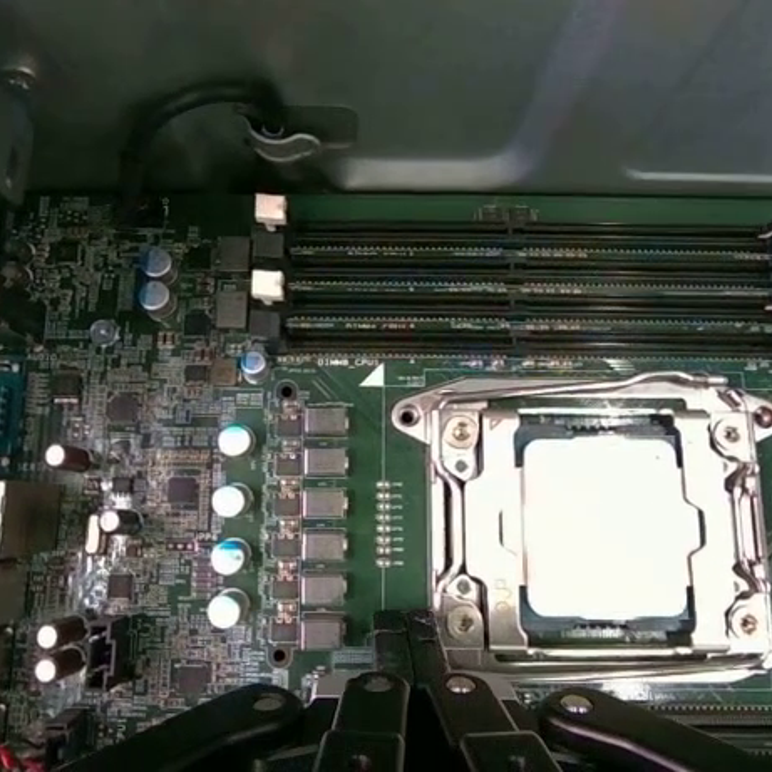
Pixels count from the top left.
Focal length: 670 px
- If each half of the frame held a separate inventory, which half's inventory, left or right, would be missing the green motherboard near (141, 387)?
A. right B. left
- A
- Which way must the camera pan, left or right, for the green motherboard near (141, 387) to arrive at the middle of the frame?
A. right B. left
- B
